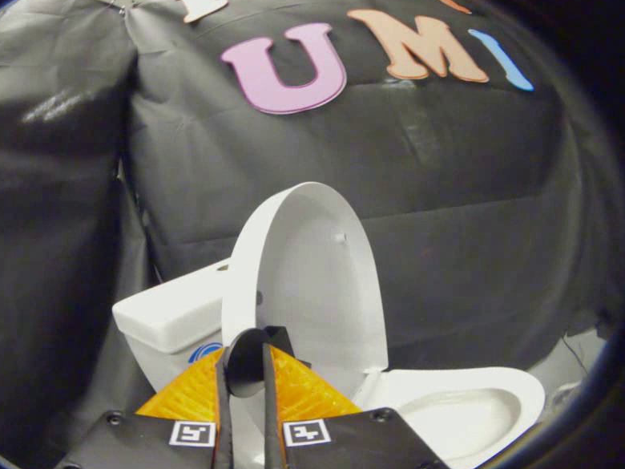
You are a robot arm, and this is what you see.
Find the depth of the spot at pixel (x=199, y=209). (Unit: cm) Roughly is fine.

61 cm.

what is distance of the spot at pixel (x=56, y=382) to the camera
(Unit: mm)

201 mm.

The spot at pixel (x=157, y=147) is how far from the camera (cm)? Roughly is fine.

57 cm.

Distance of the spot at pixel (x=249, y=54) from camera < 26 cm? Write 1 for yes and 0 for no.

0

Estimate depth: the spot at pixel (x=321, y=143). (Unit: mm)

572 mm.

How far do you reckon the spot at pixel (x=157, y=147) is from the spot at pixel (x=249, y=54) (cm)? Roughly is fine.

38 cm.

